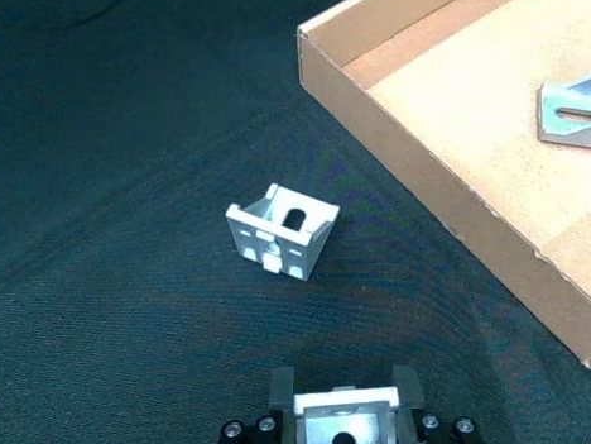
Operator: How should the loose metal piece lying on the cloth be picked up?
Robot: Grip it gently by opposite sides.
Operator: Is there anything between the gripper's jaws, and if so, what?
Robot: Yes, a silver metal part with a hole in it is between the jaws.
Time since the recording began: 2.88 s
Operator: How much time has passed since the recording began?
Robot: 2.88 s
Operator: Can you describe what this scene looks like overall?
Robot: A dark cloth covers the work surface, with a small silver metal part lying on it and a shallow cardboard box to the right. Another metal piece with a slot is partly visible inside the box. At the bottom edge, dark gripper jaws are around a further metal part.
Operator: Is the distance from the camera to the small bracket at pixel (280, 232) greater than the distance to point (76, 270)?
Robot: No
